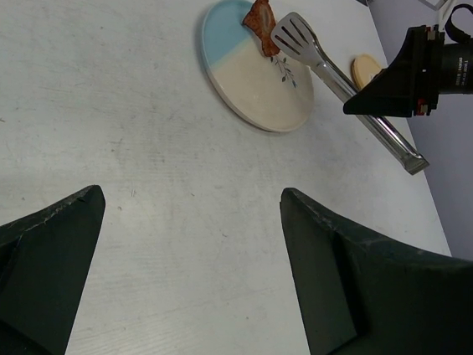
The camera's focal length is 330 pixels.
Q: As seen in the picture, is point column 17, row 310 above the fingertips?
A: No.
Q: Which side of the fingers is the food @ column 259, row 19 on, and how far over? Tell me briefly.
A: For the food @ column 259, row 19: 8.6cm to the right.
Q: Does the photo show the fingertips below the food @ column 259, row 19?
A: Yes.
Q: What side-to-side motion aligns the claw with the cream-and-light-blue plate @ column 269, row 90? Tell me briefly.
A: Just about 9.8cm to the right.
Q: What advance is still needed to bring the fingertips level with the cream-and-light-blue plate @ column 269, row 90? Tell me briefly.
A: Estimated 28.5cm.
